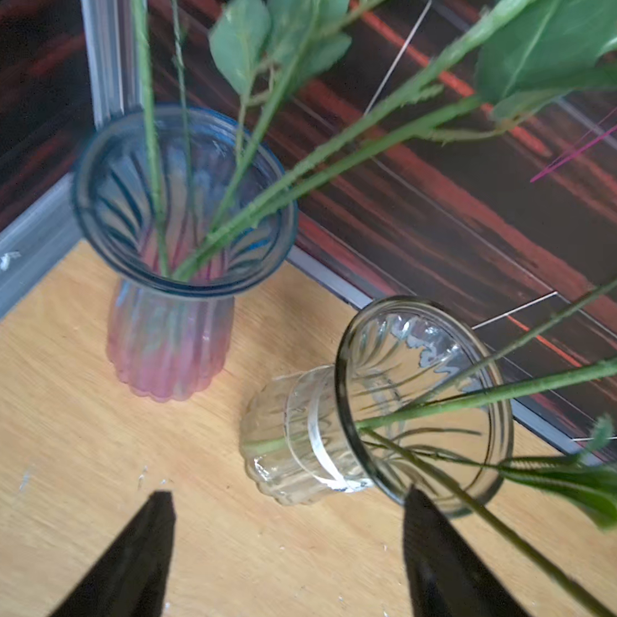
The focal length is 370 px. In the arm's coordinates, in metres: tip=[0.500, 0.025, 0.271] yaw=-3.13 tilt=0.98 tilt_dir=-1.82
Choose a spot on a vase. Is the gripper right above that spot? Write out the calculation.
Vase: pixel (317, 443)
Going straight down, the gripper lands at: (172, 498)
Gap right in the picture ≈ 0.064 m
Gap up in the picture ≈ 0.028 m
Picture right, in the arm's axes = (cos(yaw), sin(yaw)) = (cos(-3.13), sin(-3.13)) = (-1.000, -0.012)
Picture up, in the arm's axes = (-sin(yaw), cos(yaw)) = (0.012, -1.000)
Move = gap right × picture right + gap up × picture up = 0.064 × (-1.000, -0.012) + 0.028 × (0.012, -1.000) = (-0.064, -0.029) m
Goal = tip + move = (0.500, 0.025) + (-0.064, -0.029) = (0.436, -0.004) m
Distance to move = √((-0.064)² + (-0.029)²) = 0.070 m
Lined up (within 0.02 m)? 0.070 ≥ 0.02, so no
